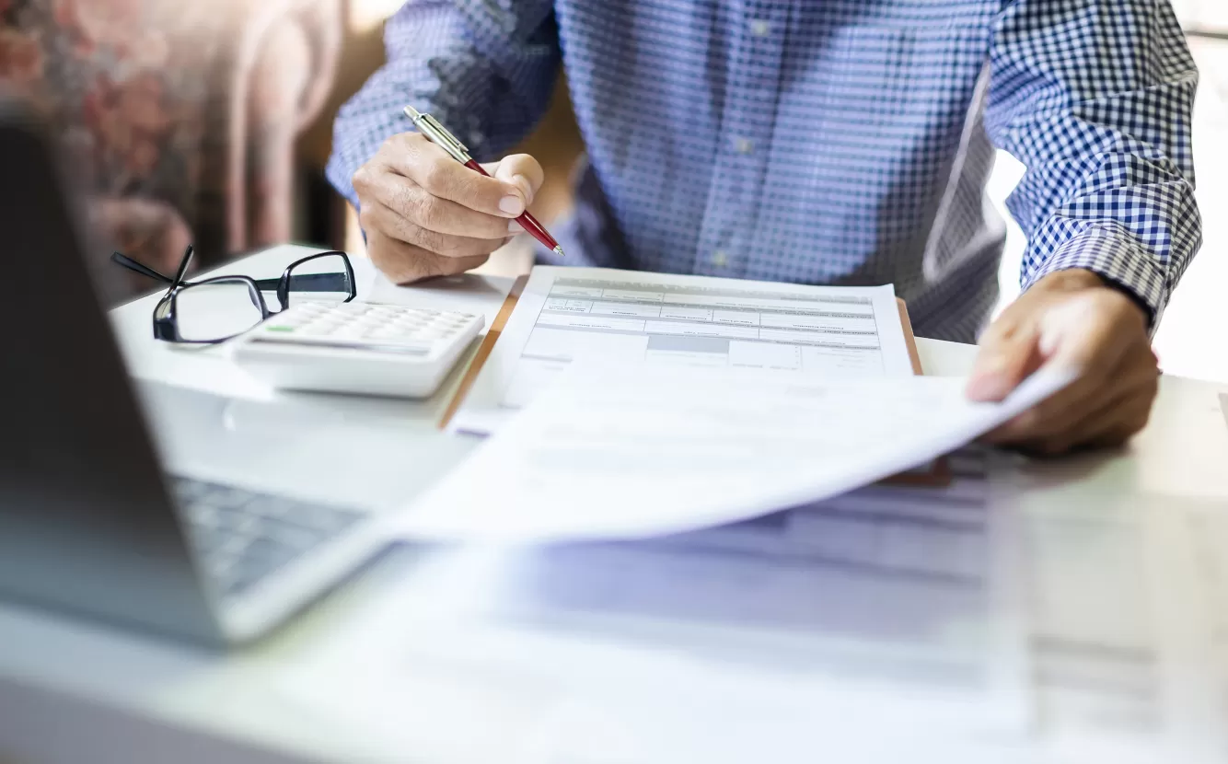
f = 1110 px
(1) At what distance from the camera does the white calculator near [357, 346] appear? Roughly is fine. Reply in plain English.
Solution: The white calculator near [357, 346] has a depth from the camera of 528 millimetres.
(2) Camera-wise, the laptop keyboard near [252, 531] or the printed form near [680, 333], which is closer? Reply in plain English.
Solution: Looking at the laptop keyboard near [252, 531] and the printed form near [680, 333], what sits nearer the lens is the laptop keyboard.
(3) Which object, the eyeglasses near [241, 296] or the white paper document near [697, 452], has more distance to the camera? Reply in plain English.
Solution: Between the eyeglasses near [241, 296] and the white paper document near [697, 452], the greater distance from the camera belongs to the eyeglasses.
